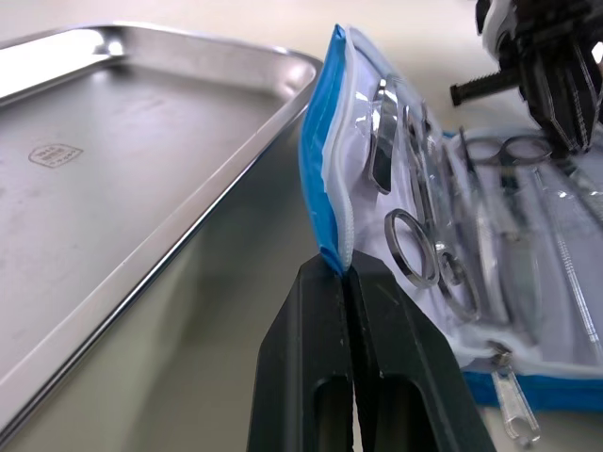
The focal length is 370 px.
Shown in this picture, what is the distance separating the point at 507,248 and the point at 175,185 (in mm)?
151

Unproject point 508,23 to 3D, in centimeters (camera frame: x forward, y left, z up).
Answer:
(21.1, -11.7, 11.5)

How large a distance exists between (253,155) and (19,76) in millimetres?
187

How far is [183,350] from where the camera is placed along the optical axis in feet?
0.390

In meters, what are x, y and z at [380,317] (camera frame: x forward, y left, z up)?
(0.066, -0.014, -0.016)

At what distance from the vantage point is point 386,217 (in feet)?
0.382

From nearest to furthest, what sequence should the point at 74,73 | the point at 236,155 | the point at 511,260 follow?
the point at 511,260 → the point at 236,155 → the point at 74,73

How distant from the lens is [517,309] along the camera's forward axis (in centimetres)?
12.4

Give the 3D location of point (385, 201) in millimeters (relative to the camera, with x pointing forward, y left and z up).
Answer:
(120, -27, 8)

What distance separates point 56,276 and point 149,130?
11.9cm

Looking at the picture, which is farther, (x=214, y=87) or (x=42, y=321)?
(x=214, y=87)

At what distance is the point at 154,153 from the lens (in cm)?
21.0

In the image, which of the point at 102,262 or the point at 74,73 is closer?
the point at 102,262

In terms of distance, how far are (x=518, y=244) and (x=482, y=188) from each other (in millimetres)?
37

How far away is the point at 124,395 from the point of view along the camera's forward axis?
0.108 metres

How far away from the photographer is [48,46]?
24.7cm

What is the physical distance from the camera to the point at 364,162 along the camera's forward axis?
11.5cm

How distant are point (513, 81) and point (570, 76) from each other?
33 millimetres

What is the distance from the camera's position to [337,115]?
11.4cm

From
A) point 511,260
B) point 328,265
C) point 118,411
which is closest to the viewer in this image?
point 328,265

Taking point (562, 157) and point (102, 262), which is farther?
point (562, 157)

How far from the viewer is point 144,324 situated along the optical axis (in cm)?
12.5

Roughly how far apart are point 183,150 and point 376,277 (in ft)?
0.557
